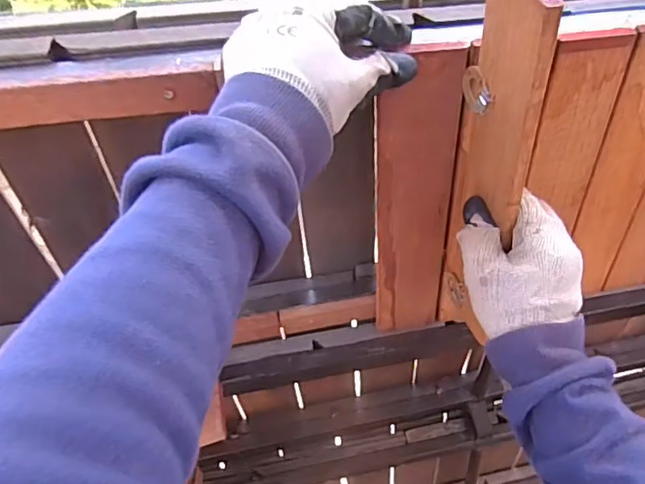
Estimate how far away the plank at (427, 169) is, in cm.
53.1
